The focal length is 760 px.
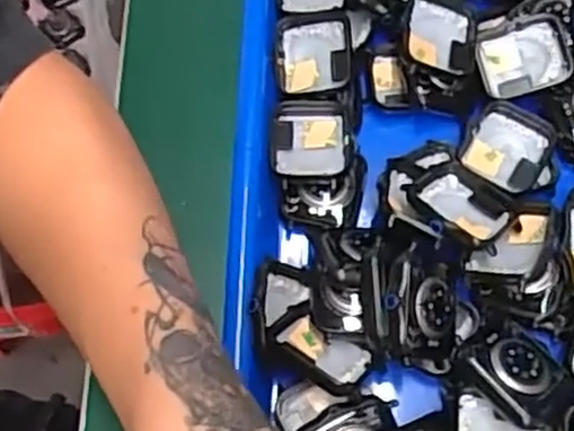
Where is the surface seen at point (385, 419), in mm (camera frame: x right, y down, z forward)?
(39, 81, 301)

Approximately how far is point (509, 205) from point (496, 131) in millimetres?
43

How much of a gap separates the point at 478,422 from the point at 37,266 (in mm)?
188

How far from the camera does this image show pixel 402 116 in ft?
1.24

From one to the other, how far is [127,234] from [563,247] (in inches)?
6.91

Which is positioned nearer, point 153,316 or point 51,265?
point 153,316

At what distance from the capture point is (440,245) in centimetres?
32.0

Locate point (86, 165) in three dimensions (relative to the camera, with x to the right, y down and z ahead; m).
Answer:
(-0.079, -0.020, 0.302)

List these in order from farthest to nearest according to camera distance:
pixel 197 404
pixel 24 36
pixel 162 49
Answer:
pixel 162 49 > pixel 24 36 > pixel 197 404

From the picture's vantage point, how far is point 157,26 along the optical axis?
0.49 metres

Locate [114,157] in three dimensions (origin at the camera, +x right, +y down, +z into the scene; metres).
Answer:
(-0.070, -0.024, 0.311)

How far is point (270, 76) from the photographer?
14.49 inches

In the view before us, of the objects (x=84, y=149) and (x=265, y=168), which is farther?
(x=265, y=168)

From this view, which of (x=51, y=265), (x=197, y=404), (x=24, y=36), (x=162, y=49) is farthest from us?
(x=162, y=49)

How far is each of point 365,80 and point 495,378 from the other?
164 millimetres

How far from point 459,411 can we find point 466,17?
190 mm

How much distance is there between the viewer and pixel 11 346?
99.8cm

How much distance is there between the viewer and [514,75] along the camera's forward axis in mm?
370

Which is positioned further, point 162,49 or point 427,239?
point 162,49

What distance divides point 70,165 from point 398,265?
0.14 metres

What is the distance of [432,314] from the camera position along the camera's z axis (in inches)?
12.02

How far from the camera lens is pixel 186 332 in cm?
25.2

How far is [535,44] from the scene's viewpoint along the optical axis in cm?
36.7
